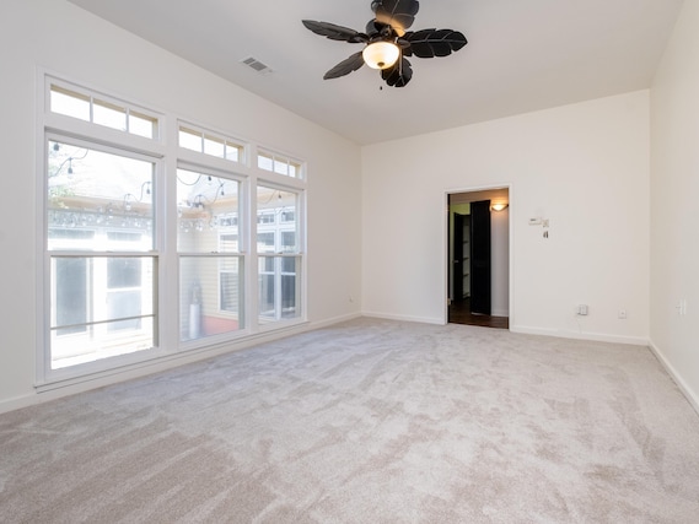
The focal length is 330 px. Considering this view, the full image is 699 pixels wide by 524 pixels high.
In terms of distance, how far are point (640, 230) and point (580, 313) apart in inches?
49.2

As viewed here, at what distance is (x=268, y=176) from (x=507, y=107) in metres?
3.40

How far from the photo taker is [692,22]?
2.50 metres

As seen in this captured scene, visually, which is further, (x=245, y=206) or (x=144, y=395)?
(x=245, y=206)

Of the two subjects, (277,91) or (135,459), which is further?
(277,91)

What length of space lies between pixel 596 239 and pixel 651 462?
3.34 m

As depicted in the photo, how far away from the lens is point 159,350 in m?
3.25

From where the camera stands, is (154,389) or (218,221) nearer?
(154,389)

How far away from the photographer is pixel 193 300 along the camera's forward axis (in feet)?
11.9

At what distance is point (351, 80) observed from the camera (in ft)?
12.5

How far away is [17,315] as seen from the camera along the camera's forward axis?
7.98 feet

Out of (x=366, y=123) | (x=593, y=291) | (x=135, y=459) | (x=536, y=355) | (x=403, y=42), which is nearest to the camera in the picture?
(x=135, y=459)

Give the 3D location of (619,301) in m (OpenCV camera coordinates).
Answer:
(3.45, 0.50, 4.19)

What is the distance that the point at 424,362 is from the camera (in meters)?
3.44

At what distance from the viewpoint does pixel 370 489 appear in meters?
1.55

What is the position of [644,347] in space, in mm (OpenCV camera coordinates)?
(3510, 1024, 3909)

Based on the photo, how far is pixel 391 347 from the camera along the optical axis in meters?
3.99

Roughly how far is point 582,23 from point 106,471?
4.72m

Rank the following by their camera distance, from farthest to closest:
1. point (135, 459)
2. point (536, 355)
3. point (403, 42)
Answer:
point (536, 355)
point (403, 42)
point (135, 459)

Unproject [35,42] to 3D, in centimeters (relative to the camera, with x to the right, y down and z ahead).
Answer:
(-237, -166, 250)

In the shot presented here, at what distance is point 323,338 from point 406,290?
197 cm

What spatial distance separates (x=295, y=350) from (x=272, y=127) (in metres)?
2.92

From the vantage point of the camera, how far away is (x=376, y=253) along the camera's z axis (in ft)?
20.1
